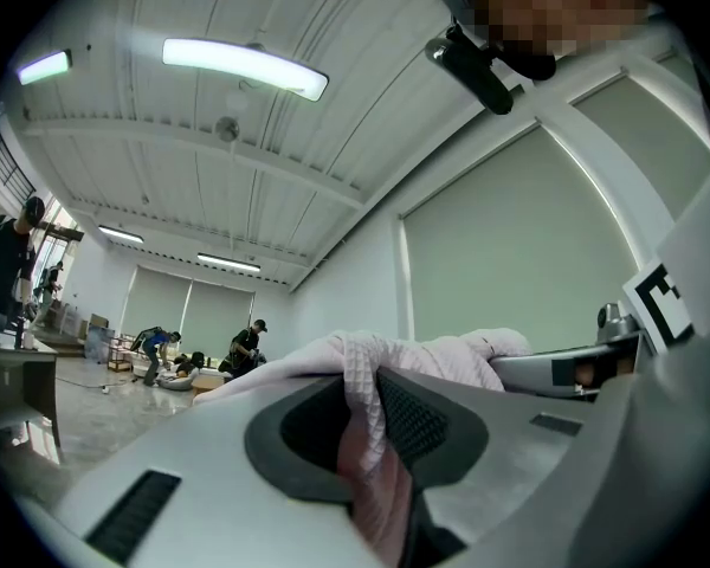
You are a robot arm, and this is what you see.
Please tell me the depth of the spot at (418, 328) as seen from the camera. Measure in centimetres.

141.6 cm

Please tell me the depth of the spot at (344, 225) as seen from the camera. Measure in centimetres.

228.4 cm

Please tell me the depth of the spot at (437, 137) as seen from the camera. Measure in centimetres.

112.4 cm

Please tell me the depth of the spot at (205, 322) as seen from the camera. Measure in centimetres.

359.7 cm

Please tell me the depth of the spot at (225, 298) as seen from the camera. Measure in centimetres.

400.3 cm

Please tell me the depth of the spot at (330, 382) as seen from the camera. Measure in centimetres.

8.3 cm

